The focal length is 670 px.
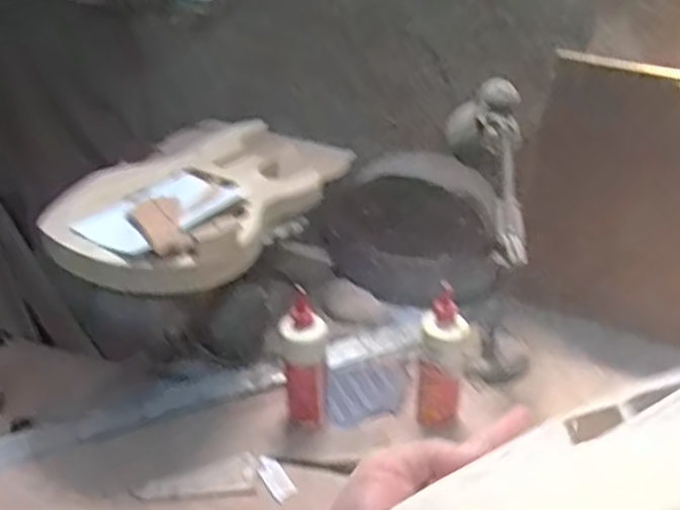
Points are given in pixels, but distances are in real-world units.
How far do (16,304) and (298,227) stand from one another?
1226 mm

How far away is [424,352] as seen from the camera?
946 mm

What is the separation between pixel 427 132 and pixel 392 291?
1.132 feet

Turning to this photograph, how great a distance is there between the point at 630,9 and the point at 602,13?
4.4 centimetres

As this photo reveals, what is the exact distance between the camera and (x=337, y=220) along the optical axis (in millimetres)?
1362

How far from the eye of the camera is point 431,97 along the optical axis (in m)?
1.318

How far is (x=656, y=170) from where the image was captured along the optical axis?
40.81 inches

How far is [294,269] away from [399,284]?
0.226 meters

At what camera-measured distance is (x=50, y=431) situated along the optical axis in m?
1.007

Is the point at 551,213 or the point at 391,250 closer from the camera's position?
the point at 551,213

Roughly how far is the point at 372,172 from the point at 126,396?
24.06 inches

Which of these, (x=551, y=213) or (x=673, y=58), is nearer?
(x=673, y=58)

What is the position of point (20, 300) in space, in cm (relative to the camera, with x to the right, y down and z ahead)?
(-90.9, 12.8, 190.7)

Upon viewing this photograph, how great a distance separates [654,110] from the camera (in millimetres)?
971

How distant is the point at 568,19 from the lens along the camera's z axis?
1.141m

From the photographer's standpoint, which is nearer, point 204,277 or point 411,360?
point 204,277

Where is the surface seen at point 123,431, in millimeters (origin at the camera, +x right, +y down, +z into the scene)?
(-328, 268, 1017)

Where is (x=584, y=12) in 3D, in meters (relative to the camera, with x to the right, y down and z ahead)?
(0.410, -0.407, 1.125)

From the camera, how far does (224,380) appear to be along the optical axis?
1.101 meters

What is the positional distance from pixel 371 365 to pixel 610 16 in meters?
0.713

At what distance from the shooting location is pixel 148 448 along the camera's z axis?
3.328 feet

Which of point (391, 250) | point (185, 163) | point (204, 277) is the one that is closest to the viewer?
point (204, 277)

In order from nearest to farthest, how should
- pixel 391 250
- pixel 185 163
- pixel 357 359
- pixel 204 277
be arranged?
1. pixel 204 277
2. pixel 185 163
3. pixel 357 359
4. pixel 391 250
